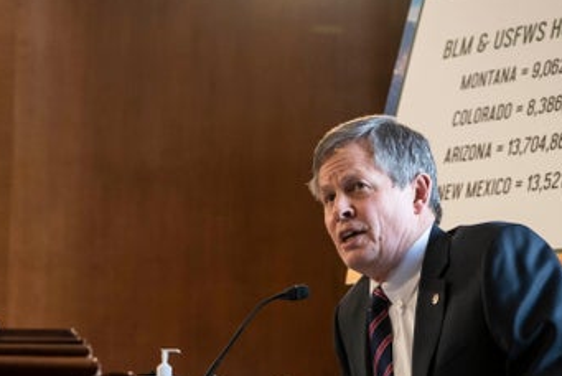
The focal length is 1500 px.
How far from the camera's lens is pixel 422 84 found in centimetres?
404

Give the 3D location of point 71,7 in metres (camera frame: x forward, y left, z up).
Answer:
(6.28, 0.87, 0.75)

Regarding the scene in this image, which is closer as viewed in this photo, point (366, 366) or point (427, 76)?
point (366, 366)

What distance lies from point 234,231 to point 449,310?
4062 millimetres

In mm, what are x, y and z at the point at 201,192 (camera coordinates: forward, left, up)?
(6263, 328, -17)

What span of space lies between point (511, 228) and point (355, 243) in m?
0.28

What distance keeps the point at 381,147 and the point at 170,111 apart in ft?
12.6

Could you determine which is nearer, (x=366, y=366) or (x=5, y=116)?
(x=366, y=366)

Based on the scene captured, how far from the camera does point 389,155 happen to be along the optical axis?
98.9 inches

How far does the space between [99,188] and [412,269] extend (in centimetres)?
385

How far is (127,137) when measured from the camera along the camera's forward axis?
6.24 metres

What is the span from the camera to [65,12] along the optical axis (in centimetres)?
627

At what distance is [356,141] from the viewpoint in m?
2.52

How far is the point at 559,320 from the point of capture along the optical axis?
210 centimetres

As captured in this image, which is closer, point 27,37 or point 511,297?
point 511,297

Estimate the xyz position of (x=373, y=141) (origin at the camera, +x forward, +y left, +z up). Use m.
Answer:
(2.52, -0.16, 0.08)

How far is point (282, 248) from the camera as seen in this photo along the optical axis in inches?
248

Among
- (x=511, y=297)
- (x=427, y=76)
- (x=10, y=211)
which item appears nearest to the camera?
(x=511, y=297)

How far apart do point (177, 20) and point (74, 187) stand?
830mm

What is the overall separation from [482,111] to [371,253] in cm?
148

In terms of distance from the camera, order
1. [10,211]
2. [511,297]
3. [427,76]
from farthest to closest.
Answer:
1. [10,211]
2. [427,76]
3. [511,297]

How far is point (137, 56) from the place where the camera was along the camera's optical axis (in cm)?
630

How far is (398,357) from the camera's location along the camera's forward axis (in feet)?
7.87
